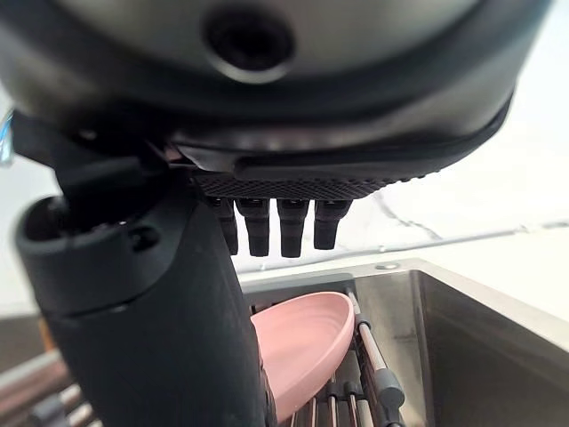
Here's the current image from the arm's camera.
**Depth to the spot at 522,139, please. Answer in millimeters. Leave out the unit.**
407

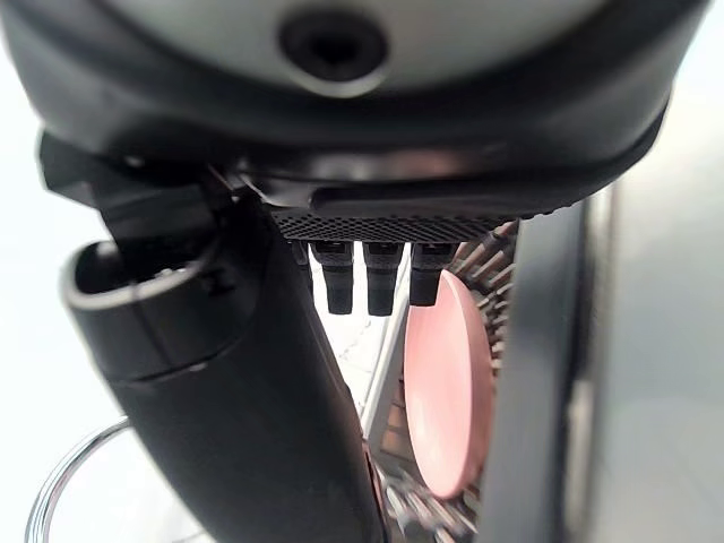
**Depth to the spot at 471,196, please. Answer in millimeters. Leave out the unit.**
56

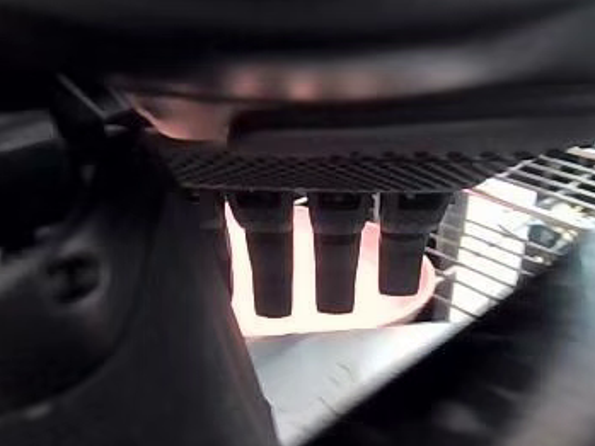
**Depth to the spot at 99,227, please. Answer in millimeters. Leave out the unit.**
53

